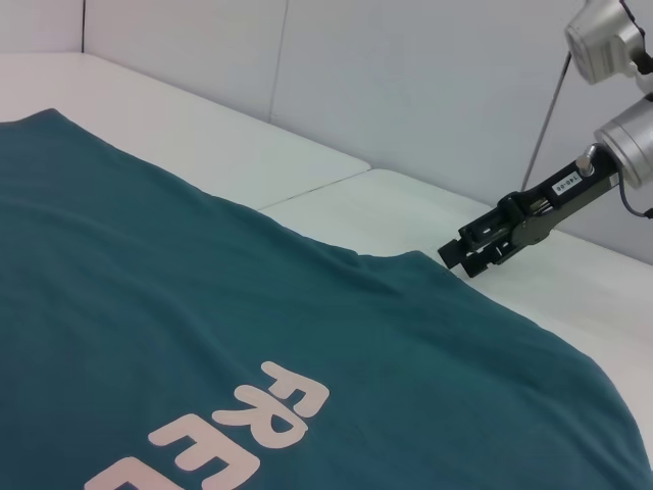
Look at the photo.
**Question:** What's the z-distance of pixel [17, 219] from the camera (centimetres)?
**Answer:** 49.6 cm.

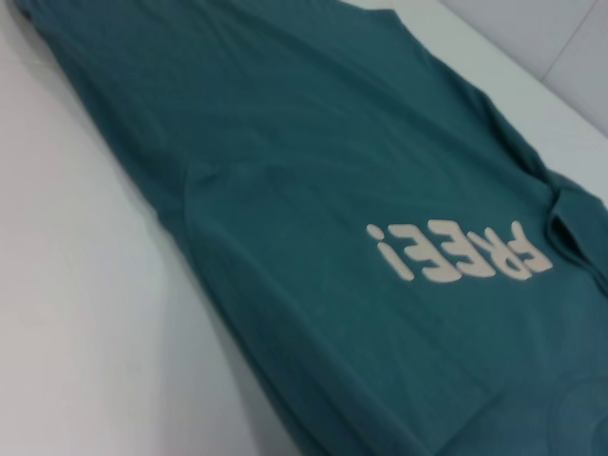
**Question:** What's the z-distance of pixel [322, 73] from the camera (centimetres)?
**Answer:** 56.1 cm.

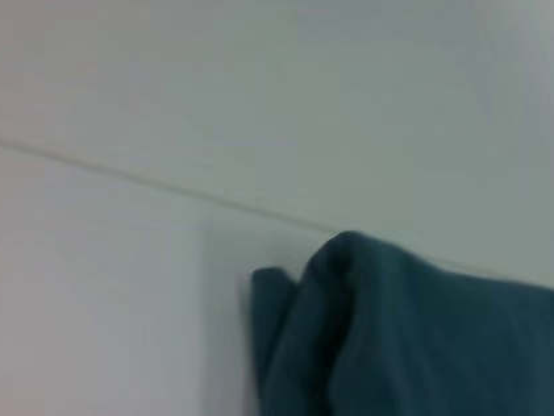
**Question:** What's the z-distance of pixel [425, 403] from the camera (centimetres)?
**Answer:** 31.5 cm.

